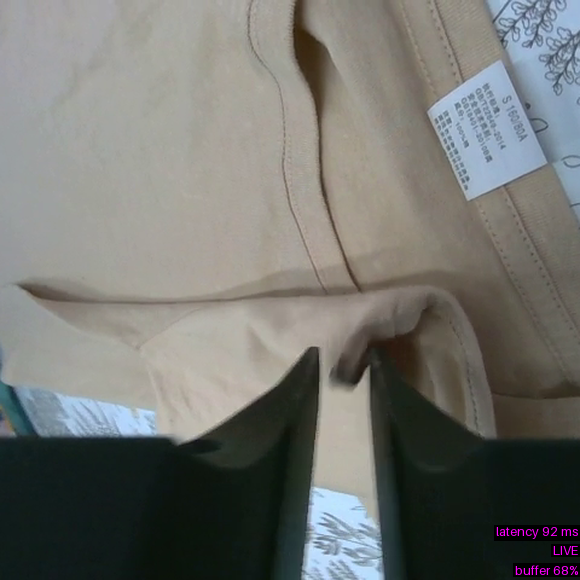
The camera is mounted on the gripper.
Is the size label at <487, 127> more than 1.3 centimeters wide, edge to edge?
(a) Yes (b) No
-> (a)
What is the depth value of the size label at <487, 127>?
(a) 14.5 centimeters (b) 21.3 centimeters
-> (a)
